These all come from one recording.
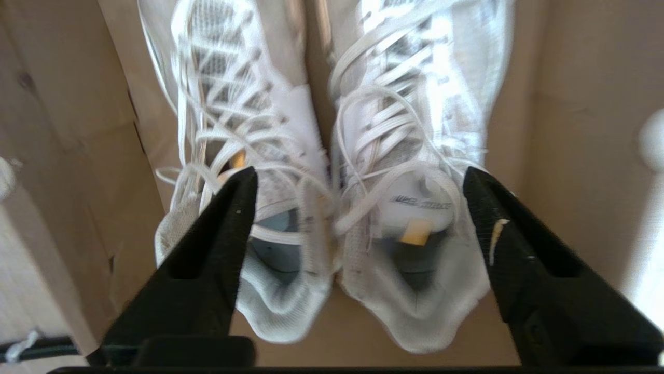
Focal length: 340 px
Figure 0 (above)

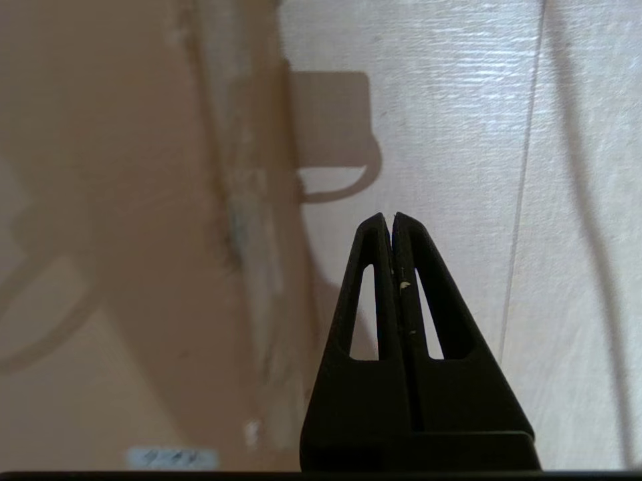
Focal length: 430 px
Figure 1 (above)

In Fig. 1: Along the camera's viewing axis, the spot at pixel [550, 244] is 28.9 cm out.
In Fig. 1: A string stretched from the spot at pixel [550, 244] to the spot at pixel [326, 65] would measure 19.3 cm.
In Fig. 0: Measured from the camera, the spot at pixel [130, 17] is 22.9 cm away.
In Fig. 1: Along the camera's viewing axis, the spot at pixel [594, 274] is 29.5 cm out.
